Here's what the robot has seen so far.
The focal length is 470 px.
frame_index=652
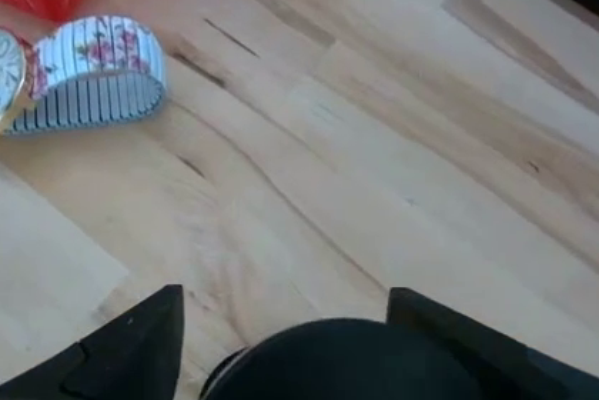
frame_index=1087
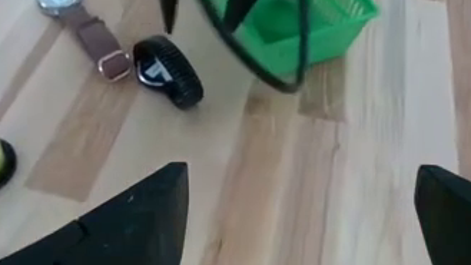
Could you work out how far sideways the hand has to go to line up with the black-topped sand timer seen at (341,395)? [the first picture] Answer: right: 0.3 cm
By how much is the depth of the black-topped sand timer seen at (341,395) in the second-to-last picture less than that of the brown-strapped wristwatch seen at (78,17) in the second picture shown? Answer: 35.1 cm
